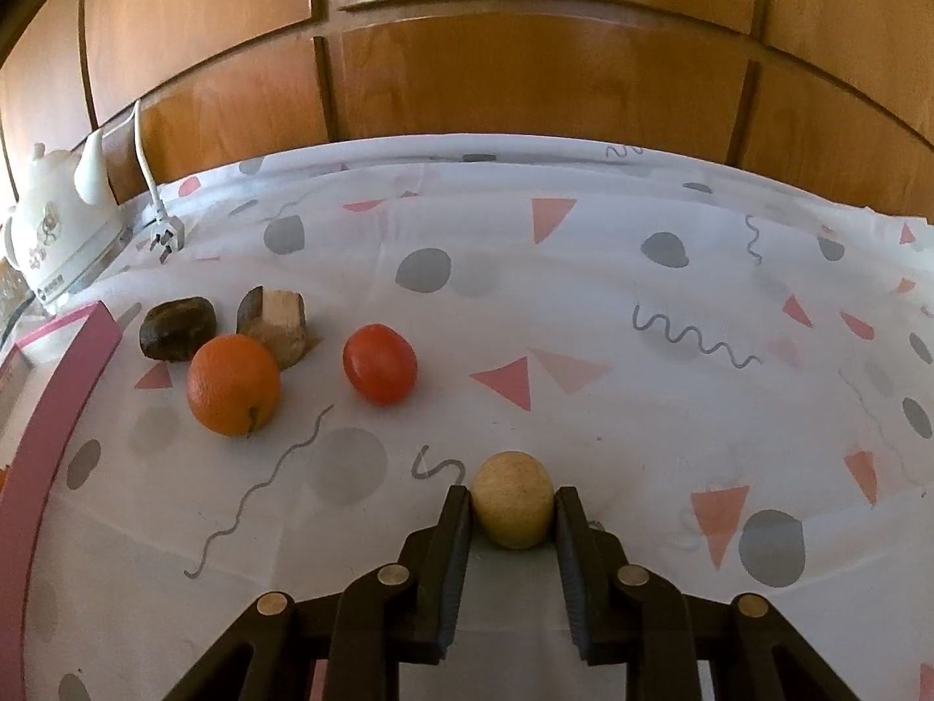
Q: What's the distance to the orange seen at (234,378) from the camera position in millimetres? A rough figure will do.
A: 118mm
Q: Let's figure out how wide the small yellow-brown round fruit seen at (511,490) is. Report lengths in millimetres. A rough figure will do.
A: 23mm
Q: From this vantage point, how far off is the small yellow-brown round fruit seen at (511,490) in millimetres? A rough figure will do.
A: 110mm
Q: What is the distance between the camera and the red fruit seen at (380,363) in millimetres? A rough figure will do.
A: 137mm
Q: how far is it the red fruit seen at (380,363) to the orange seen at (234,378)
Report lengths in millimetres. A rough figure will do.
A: 55mm
